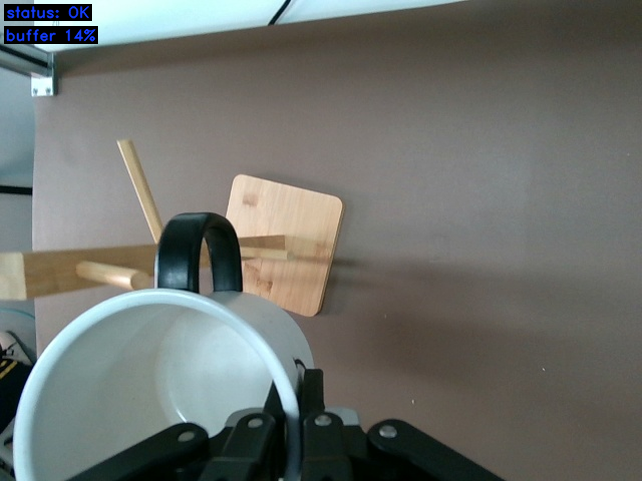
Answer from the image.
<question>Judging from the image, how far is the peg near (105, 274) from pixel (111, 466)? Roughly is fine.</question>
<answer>13 cm</answer>
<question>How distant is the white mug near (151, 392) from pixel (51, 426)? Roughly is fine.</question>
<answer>5 cm</answer>
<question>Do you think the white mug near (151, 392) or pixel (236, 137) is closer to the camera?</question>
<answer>The white mug near (151, 392)</answer>
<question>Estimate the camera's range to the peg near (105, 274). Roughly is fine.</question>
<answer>21 cm</answer>
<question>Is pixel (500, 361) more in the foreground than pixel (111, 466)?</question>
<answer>No</answer>
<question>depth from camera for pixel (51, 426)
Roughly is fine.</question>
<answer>15 cm</answer>
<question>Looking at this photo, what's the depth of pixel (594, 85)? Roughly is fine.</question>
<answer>40 cm</answer>
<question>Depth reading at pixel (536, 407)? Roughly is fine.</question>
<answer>43 cm</answer>
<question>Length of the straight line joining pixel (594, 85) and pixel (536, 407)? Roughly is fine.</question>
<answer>35 cm</answer>
